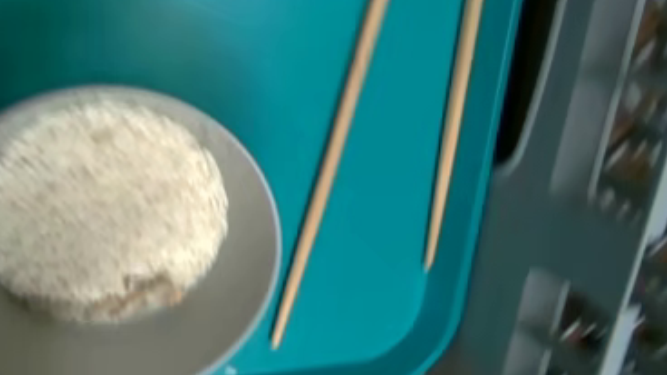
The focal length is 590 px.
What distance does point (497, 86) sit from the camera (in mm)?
283

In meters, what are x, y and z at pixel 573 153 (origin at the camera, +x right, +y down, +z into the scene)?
(0.100, -0.014, 0.253)

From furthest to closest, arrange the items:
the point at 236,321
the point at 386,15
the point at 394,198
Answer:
the point at 394,198, the point at 386,15, the point at 236,321

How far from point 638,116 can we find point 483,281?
0.366 ft

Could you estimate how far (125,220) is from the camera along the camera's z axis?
9.05 inches

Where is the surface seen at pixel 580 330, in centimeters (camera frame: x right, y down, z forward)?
(10.2, 5.9, 24.6)

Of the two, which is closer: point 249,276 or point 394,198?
point 249,276

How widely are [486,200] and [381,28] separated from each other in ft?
0.331

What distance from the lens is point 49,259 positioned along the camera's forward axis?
0.228 m

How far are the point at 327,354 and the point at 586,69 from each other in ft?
0.593

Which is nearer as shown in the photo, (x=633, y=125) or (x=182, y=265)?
(x=633, y=125)

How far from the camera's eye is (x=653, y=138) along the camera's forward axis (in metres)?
0.221

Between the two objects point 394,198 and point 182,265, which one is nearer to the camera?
point 182,265

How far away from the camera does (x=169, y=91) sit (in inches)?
9.36

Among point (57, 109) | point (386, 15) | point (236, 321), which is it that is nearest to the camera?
point (57, 109)

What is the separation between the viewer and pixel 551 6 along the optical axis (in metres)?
0.264

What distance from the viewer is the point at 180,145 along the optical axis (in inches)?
9.03

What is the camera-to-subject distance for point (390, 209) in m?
0.294

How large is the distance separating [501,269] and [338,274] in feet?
0.261

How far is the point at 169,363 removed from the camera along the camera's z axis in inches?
9.25

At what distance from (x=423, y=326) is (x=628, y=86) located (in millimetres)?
157

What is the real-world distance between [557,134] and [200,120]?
152 mm

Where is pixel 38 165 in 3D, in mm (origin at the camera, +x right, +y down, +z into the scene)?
(-111, -8, 216)
